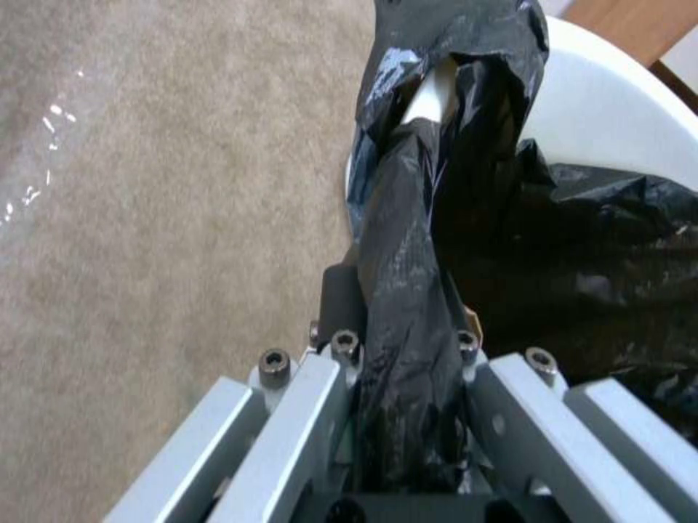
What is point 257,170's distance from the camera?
55.6 centimetres

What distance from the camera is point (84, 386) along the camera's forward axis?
382mm

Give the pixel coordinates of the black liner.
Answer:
(407, 290)

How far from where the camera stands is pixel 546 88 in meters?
0.163

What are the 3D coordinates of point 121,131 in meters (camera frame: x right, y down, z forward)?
(-0.310, -0.131, 0.481)

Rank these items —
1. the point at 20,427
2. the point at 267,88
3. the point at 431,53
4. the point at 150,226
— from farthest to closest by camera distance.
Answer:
1. the point at 267,88
2. the point at 150,226
3. the point at 20,427
4. the point at 431,53

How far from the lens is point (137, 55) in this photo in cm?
52.5

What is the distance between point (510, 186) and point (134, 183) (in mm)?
471

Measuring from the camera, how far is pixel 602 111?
167 millimetres

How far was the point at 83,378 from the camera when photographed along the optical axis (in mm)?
384

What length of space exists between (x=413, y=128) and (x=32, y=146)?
522mm

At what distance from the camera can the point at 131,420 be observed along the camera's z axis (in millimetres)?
392

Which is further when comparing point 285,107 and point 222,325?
point 285,107

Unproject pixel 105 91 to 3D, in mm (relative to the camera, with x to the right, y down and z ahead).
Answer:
(-337, -175, 488)

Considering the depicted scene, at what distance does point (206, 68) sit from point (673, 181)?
1.945ft

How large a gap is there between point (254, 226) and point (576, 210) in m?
0.430

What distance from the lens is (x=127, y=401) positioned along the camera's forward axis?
0.395 metres

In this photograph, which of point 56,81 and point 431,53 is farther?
point 56,81
